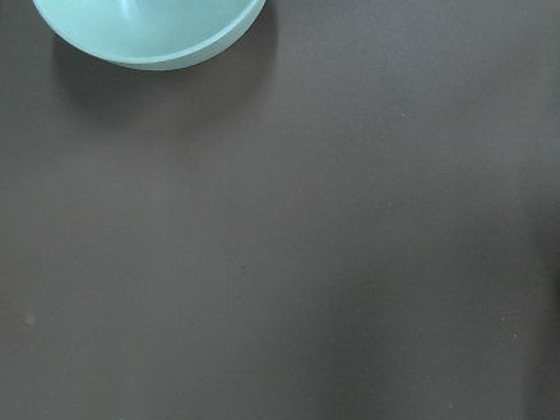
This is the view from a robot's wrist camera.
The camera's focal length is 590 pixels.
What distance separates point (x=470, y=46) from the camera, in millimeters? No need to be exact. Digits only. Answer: 327
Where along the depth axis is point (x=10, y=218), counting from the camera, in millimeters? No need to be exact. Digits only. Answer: 348
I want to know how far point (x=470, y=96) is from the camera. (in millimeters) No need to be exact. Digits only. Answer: 324
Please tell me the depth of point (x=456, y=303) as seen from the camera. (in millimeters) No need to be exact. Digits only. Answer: 313
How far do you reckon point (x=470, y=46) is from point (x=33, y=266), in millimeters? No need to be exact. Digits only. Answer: 278
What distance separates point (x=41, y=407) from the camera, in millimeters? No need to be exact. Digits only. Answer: 333
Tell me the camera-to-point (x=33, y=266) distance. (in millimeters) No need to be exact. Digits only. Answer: 343
